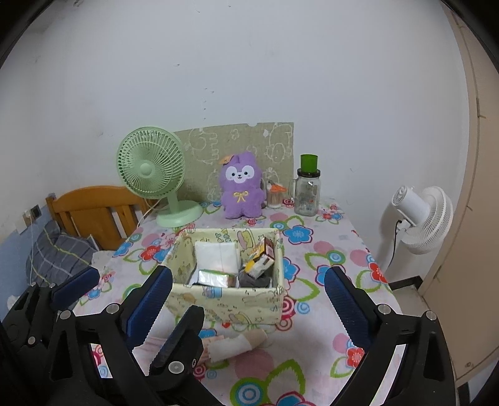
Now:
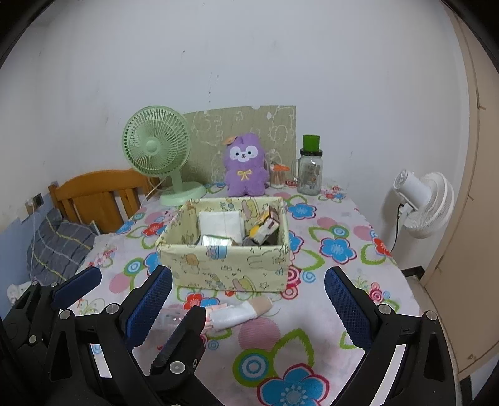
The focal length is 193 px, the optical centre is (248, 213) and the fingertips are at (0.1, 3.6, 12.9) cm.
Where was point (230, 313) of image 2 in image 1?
[226, 345]
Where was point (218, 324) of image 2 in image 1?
[215, 356]
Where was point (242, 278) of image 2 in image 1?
[237, 313]
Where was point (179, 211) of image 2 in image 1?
[175, 241]
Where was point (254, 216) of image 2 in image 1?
[249, 247]
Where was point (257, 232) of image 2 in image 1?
[252, 268]
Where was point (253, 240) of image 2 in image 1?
[249, 275]
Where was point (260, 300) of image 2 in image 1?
[255, 333]
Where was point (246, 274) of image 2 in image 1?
[242, 310]
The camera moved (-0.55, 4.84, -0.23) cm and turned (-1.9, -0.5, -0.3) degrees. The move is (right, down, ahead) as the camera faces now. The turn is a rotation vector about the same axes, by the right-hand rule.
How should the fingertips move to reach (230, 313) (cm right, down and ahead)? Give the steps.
In image 1: (226, 345)
Lens distortion: too large to triangulate
Depth ~ 24.0 cm
Right of the camera ~ -2.5 cm
Down from the camera ~ 13.7 cm
Offset = (right, down, depth) - fingertips = (-2.5, 13.7, 24.0) - (0.1, 3.6, 12.9) = (-2.6, 10.1, 11.1) cm
Would the fingertips close on that exact spot? no
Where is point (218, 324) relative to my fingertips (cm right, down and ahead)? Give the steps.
In image 1: (215, 356)
Lens distortion: too large to triangulate
Depth ~ 22.3 cm
Right of the camera ~ -4.0 cm
Down from the camera ~ 14.7 cm
Offset = (right, down, depth) - fingertips = (-4.0, 14.7, 22.3) - (0.1, 3.6, 12.9) = (-4.1, 11.1, 9.4) cm
Would the fingertips close on that exact spot? no
